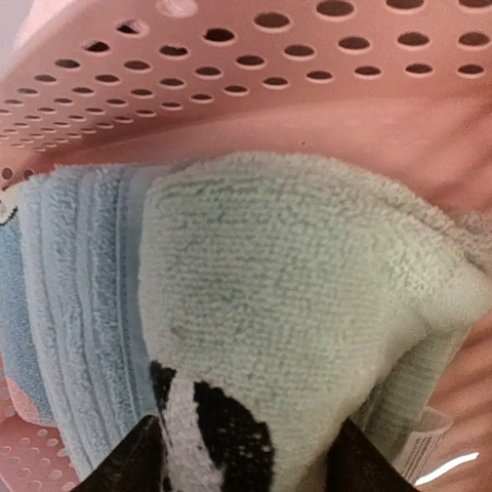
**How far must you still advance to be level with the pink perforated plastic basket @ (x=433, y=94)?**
4.3 cm more.

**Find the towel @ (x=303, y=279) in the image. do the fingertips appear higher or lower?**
In the image, the fingertips appear lower than the towel @ (x=303, y=279).

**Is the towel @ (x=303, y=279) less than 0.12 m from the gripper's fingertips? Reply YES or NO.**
YES

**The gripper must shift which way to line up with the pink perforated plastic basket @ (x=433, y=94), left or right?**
Looks like right.

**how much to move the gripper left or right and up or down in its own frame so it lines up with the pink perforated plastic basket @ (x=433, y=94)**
You'd move 6.1 cm right and 9.7 cm up.

